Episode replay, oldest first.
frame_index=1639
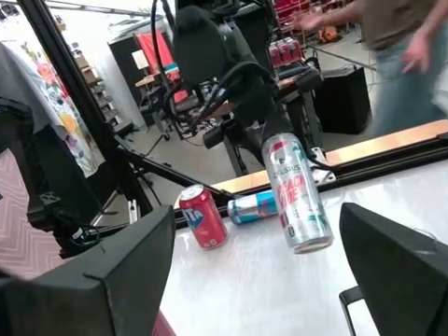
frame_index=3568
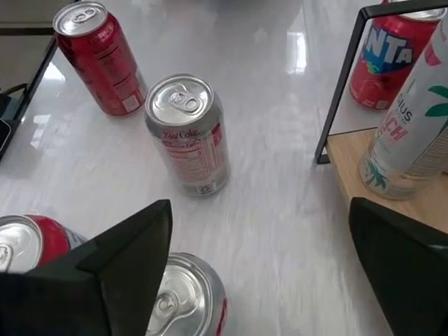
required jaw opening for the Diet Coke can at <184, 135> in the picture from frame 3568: 0.053 metres.
